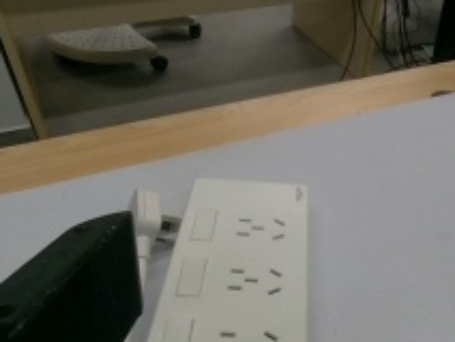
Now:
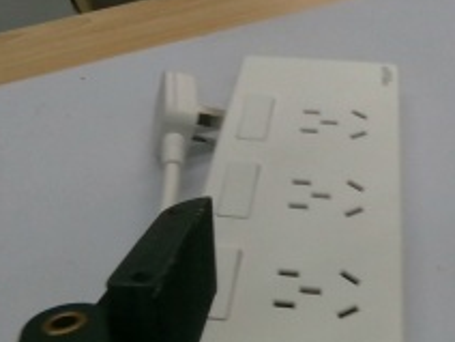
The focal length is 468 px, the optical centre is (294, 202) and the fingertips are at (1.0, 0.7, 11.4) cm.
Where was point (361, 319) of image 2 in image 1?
out of view
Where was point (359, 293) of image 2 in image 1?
out of view
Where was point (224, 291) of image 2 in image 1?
out of view
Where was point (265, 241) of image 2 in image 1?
[211, 312]
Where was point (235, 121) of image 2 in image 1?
[188, 227]
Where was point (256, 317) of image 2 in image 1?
out of view
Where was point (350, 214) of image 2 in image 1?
[272, 292]
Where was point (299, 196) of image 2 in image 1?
[235, 281]
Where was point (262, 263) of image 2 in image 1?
[209, 327]
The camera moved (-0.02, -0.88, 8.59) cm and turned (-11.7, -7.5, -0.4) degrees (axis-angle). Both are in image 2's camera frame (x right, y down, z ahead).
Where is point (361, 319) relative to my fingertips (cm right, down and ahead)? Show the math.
Match in image 1: out of view, so can't triangulate
Depth by eye ≈ 16.7 cm
Right of the camera = (x - centre x) × depth / focal length = (361 - 294) × 16.7 / 468 = 2.4 cm
Down from the camera = (y - centre y) × depth / focal length = (319 - 202) × 16.7 / 468 = 4.2 cm
From the fingertips = (right, down, depth) - fingertips = (2.4, 4.2, 16.7) - (1.0, 0.7, 11.4) = (1.4, 3.5, 5.3) cm
Is that point where the fingertips would close? no
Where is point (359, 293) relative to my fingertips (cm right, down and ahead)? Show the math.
Match in image 1: out of view, so can't triangulate
Depth by eye ≈ 17.3 cm
Right of the camera = (x - centre x) × depth / focal length = (359 - 294) × 17.3 / 468 = 2.4 cm
Down from the camera = (y - centre y) × depth / focal length = (293 - 202) × 17.3 / 468 = 3.4 cm
From the fingertips = (right, down, depth) - fingertips = (2.4, 3.4, 17.3) - (1.0, 0.7, 11.4) = (1.4, 2.7, 5.9) cm
Is that point where the fingertips would close? no
